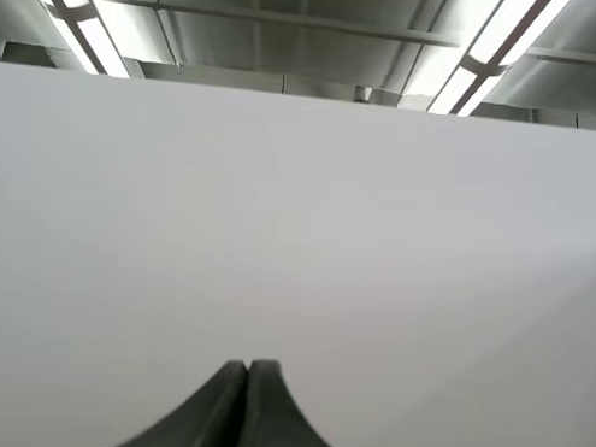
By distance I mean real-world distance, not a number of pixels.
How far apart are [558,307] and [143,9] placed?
2.478 metres

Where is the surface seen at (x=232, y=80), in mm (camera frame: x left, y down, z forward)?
(441, -969, 3232)

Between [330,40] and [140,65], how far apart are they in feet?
4.895

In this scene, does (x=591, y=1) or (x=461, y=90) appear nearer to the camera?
(x=591, y=1)

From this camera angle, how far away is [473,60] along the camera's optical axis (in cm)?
216.9

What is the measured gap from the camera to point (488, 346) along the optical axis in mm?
509

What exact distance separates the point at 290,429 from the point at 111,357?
0.470m

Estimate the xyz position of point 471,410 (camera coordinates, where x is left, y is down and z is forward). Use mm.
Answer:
(-189, 203, 492)

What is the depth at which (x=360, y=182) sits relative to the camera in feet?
1.809

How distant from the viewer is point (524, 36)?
192.7cm

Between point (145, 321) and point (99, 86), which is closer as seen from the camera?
point (145, 321)

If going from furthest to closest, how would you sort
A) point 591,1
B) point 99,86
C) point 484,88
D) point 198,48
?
point 198,48
point 484,88
point 591,1
point 99,86

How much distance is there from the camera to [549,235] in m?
0.545

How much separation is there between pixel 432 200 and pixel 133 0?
2297mm

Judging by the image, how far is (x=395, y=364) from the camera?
50.1cm

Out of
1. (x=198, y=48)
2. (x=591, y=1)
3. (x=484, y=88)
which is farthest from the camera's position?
(x=198, y=48)

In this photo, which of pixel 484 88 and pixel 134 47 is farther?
pixel 134 47

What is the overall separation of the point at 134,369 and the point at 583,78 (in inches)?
111.21

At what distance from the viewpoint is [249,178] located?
547mm

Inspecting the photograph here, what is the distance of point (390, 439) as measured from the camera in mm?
481

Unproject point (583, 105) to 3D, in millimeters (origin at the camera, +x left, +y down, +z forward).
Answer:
(-1698, -702, 2779)

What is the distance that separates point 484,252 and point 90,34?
7.910 ft

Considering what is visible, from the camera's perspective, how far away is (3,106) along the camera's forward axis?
56.1 centimetres
